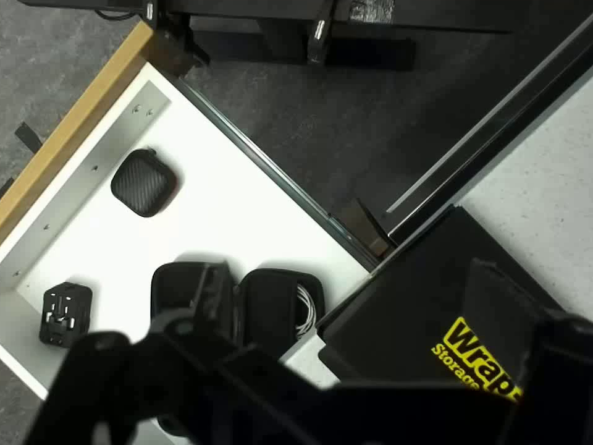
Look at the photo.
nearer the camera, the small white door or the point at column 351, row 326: Small white door not found.
boxy black plug adapter (x, y): column 64, row 314
